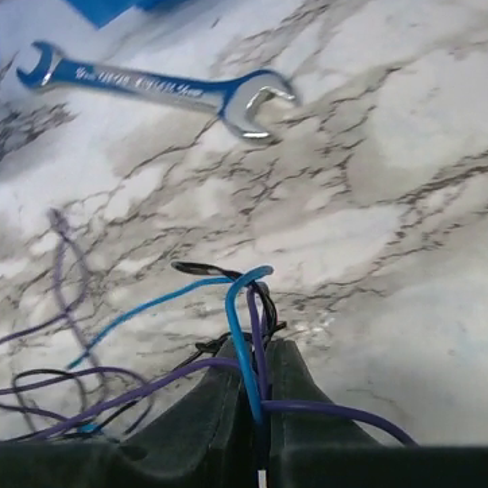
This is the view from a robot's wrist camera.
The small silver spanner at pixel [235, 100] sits 11.9 centimetres from the gripper's fingertips.
